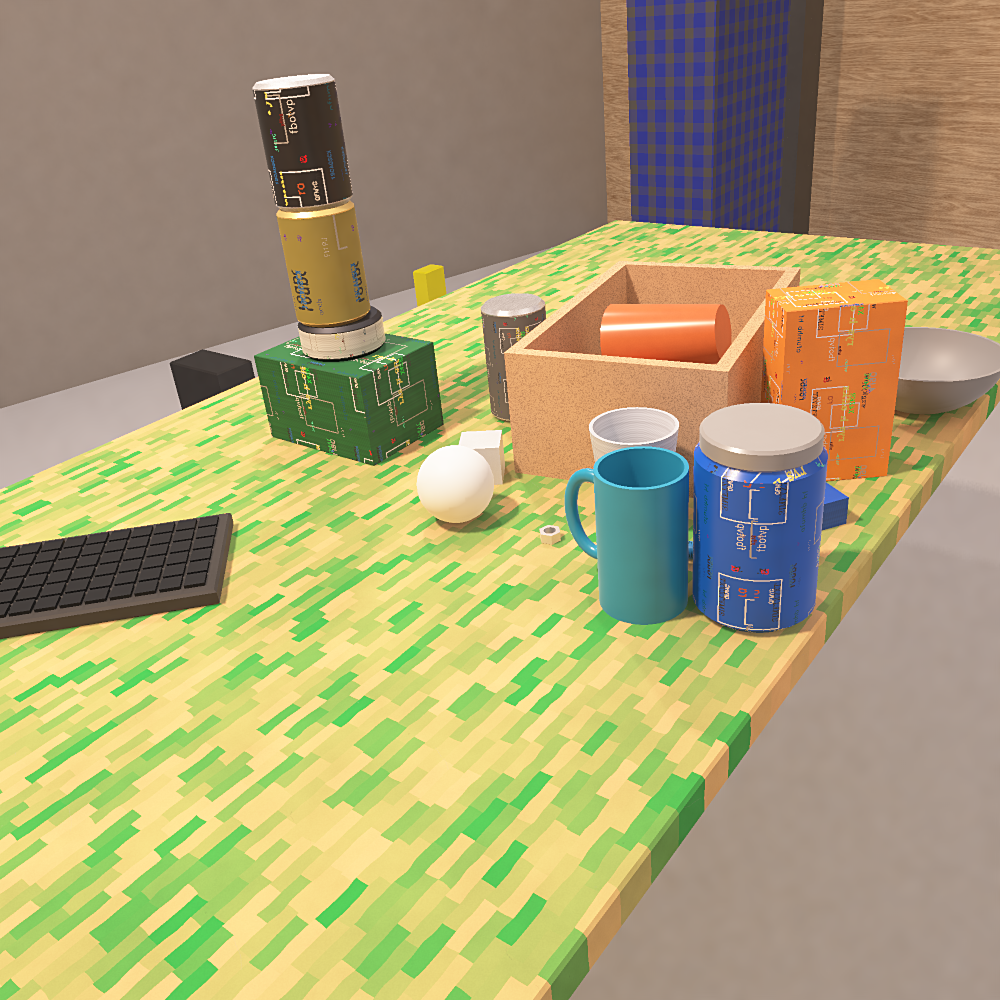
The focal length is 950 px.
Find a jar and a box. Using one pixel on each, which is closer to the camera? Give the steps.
Jar: at (758, 515), depth ≈ 60.7 cm
Box: at (352, 398), depth ≈ 91.6 cm
Depths: 60.7 < 91.6
Closer to the camera: jar
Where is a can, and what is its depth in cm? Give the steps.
Position in the image: (303, 142)
Opposite edges: (264, 149), (343, 136)
Size in the image = sqrt((343 - 264)^2 + (149 - 136)^2) = 80 px
Real size ≈ 7.2 cm
Depth = focal length * real size / size in the image = 950 * 7.2 / 80 = 85.5 cm
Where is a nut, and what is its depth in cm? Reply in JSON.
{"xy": [550, 534], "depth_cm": 78.1}
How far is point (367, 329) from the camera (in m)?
0.936
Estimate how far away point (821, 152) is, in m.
3.938
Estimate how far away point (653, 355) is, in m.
0.890
